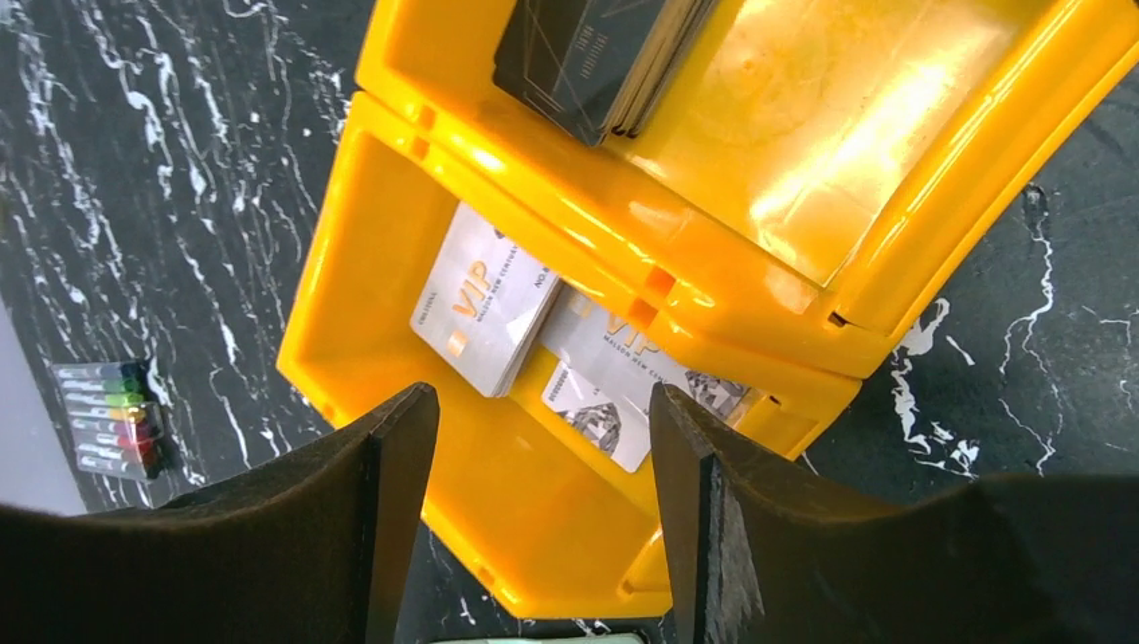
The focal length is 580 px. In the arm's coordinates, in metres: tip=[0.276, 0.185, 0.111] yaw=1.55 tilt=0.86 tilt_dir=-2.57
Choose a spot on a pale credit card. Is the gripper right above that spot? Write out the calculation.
Pale credit card: pixel (488, 291)
Where the gripper would land: (681, 332)
Error right in the image ≈ -0.073 m
Error up in the image ≈ 0.013 m
Image right, in the arm's axes = (cos(yaw), sin(yaw)) = (cos(1.55), sin(1.55)) = (0.021, 1.000)
Image up, in the arm's axes = (-sin(yaw), cos(yaw)) = (-1.000, 0.021)
Move = error right × image right + error up × image up = -0.073 × (0.021, 1.000) + 0.013 × (-1.000, 0.021) = (-0.015, -0.073) m
Target = tip + move = (0.276, 0.185) + (-0.015, -0.073) = (0.261, 0.112) m
Length of the move = √((-0.015)² + (-0.073)²) = 0.075 m
Lined up (within 0.02 m)? 0.075 ≥ 0.02, so no
